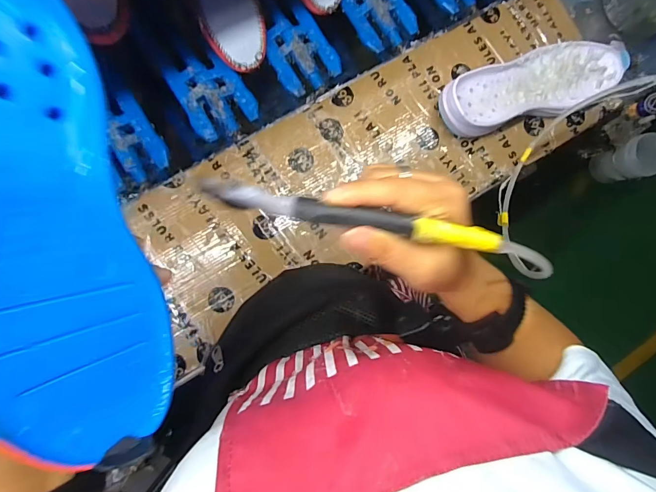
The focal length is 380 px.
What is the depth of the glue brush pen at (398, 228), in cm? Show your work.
Edge pixels: (201, 181), (550, 263)
Physical size across the view ≈ 20.4 cm
Apparent size = √((550 - 201)² + (263 - 181)²) = 359 px
Depth = focal length × physical size / apparent size = 380 × 20.4 / 359 = 21.6 cm
